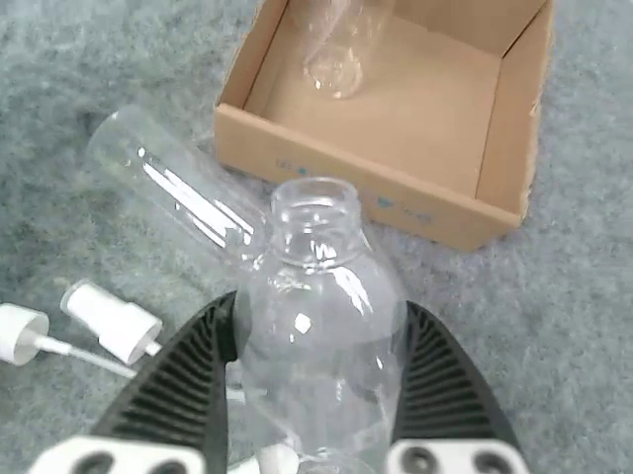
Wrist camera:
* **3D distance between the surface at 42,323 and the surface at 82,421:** 5 cm
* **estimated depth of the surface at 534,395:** 24 cm
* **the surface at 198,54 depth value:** 27 cm
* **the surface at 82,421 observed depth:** 20 cm
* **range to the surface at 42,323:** 21 cm
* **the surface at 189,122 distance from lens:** 26 cm
